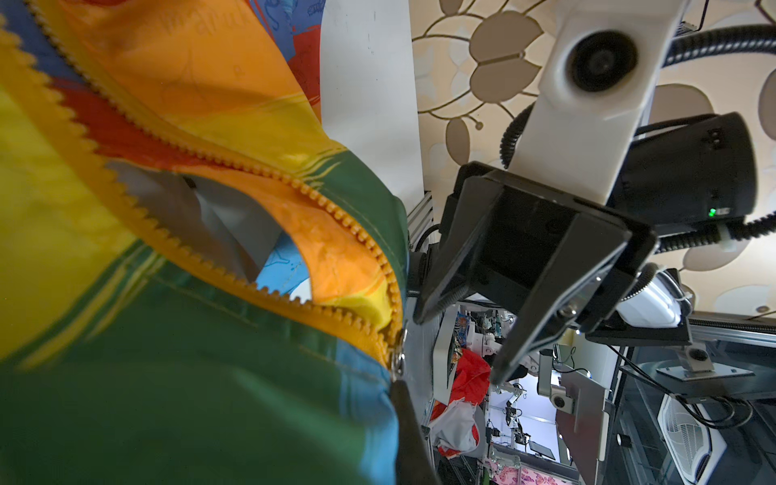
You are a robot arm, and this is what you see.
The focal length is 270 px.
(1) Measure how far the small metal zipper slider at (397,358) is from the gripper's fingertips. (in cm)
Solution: The fingertips are 1.3 cm from the small metal zipper slider at (397,358).
